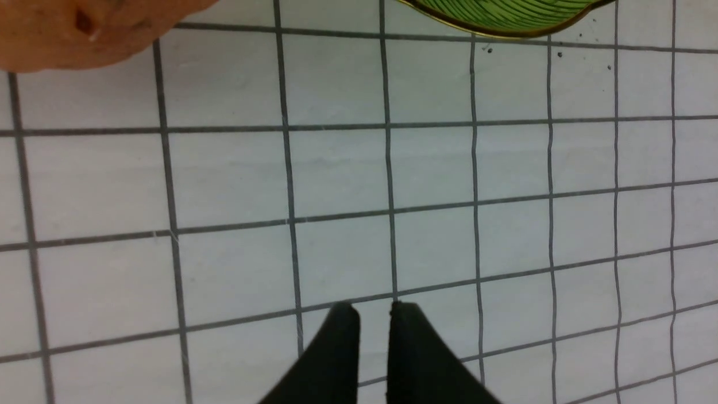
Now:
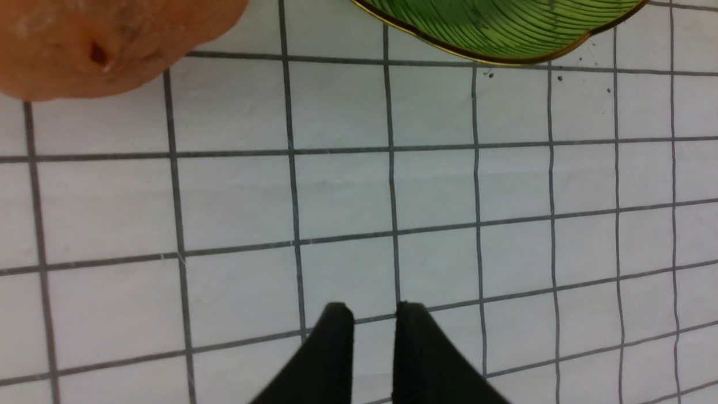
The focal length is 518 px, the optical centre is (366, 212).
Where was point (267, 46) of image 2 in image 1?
[260, 17]
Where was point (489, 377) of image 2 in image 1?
[485, 358]
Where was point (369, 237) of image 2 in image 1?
[364, 216]
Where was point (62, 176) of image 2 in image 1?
[50, 151]
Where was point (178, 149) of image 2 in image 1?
[170, 124]
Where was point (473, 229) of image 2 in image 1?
[470, 208]
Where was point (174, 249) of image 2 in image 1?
[166, 226]
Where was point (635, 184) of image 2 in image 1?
[634, 163]
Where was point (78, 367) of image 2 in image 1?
[71, 346]
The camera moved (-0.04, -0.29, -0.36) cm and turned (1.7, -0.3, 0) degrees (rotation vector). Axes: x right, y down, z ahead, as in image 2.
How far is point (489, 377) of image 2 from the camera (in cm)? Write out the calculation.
Same point in image 1: (485, 358)
Lens distortion: small
Without the rotation = (485, 358) rotated by (-1.7, 0.3, 0) degrees = (489, 375)
Disparity in y = 375 - 377 = -2 px, too small to triangulate
Estimated depth: about 27.7 cm
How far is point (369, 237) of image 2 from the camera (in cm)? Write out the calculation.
Same point in image 1: (364, 216)
Lens distortion: small
Without the rotation = (364, 216) rotated by (-1.7, 0.3, 0) degrees = (367, 231)
Disparity in y = 231 - 237 = -6 px, too small to triangulate
Estimated depth: about 24.4 cm
